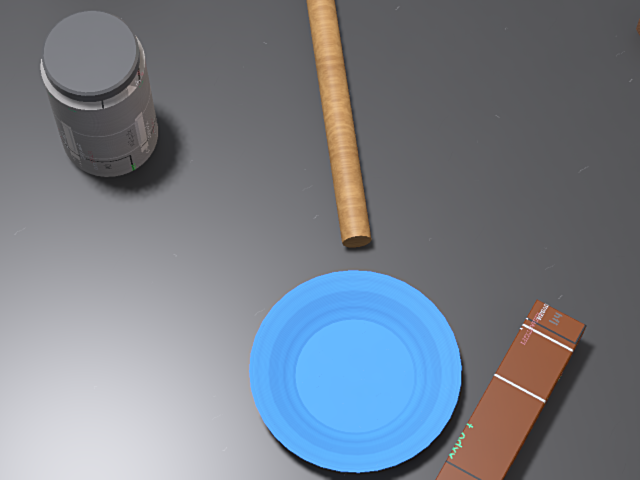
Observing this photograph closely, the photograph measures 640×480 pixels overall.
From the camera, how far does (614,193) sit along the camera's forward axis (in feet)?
4.88

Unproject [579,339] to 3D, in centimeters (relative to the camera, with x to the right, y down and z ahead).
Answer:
(21.0, 8.1, 140.8)

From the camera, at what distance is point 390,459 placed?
1378 millimetres

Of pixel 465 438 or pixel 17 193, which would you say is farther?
pixel 17 193

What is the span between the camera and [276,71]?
5.030 ft

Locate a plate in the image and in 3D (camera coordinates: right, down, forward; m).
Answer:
[355,371], at (0.029, 0.108, 1.422)

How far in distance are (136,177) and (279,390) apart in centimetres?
23.2

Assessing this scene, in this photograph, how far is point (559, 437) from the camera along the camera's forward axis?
4.608ft

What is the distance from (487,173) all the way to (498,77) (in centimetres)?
9.4

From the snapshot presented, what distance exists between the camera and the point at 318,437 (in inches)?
54.85

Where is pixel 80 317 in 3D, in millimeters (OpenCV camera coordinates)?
(-199, 64, 1443)

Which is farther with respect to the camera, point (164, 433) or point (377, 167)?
point (377, 167)

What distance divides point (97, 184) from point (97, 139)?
3.12 inches

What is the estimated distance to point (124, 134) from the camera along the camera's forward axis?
142.4 cm

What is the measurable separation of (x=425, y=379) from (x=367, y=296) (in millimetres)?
85

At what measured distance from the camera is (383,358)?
1.43 metres

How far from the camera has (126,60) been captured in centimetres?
136.5
